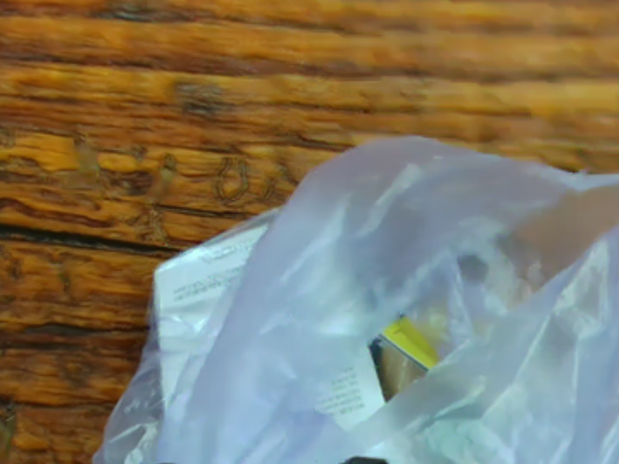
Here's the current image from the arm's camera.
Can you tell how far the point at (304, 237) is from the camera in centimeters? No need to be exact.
~39 cm

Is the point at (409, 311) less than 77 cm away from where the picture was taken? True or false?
true

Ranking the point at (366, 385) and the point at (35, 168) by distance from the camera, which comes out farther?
the point at (35, 168)

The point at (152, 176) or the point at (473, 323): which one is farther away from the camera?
the point at (152, 176)

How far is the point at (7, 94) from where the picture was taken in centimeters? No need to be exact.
~45 cm

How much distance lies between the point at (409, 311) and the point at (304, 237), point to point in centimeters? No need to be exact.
~6 cm

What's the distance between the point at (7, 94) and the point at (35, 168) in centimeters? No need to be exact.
~5 cm

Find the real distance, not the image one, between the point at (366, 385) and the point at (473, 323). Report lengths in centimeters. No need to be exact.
~6 cm

